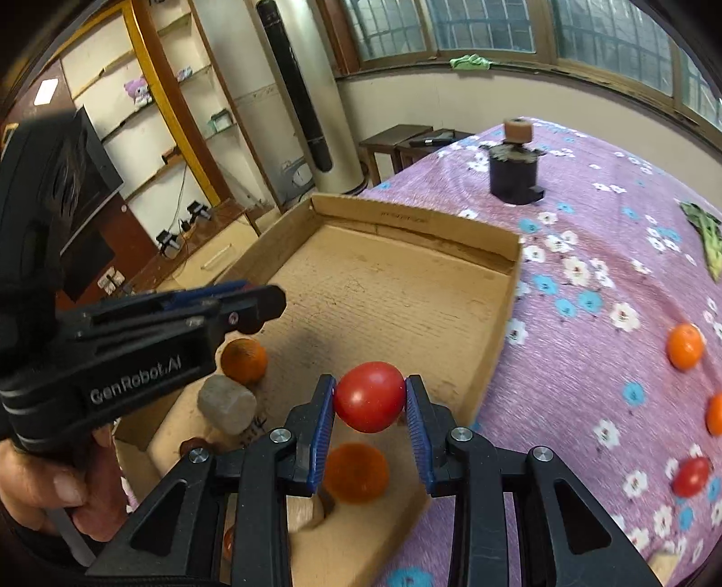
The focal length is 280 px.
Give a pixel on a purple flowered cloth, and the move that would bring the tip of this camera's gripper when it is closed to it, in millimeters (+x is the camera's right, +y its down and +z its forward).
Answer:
[586, 361], offset (147, -2, 14)

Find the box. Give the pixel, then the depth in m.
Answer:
(419,226), 0.220 m

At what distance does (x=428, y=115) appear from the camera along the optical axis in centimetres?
125.7

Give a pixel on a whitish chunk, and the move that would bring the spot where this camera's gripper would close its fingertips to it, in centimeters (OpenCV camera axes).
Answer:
[225,403], offset (-8.6, 1.9, 1.4)

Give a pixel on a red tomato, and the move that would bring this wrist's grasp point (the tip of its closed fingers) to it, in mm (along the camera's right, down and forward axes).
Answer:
(369, 398), offset (-1, -3, -25)

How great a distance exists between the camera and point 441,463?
70 millimetres

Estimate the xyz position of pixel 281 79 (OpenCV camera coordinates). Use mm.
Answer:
(-534, -1420, 1199)

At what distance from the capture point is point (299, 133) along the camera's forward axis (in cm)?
153.1

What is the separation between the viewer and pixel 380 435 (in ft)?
0.492

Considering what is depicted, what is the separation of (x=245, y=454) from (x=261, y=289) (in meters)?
0.087

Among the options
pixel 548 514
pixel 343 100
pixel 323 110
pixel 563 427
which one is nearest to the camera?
pixel 548 514

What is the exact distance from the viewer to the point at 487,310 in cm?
18.7

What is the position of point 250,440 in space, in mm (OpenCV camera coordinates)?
(-78, 85, 157)

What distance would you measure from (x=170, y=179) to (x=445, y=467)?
206.4cm

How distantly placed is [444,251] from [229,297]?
0.565 feet

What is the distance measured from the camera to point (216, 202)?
5.330 feet

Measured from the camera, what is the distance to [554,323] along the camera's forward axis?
0.168 meters

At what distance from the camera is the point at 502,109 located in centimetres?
93.0

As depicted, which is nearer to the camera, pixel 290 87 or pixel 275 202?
pixel 290 87

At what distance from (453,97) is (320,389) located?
1546 mm

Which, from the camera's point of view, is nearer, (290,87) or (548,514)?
(548,514)
